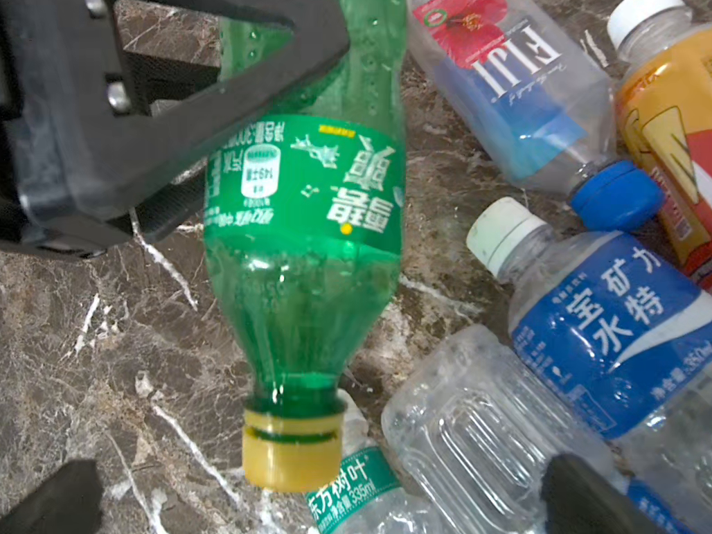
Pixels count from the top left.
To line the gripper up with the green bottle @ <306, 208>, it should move 0.2 centimetres left and 3.5 centimetres up.
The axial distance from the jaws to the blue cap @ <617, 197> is 11.2 centimetres.
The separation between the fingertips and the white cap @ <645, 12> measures 23.6 centimetres.
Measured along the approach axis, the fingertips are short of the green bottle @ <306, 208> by 4.8 centimetres.
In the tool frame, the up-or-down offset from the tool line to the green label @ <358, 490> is 9.2 centimetres down.
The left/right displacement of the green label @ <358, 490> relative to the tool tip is 1.7 centimetres right.
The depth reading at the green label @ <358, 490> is 19.0 centimetres.
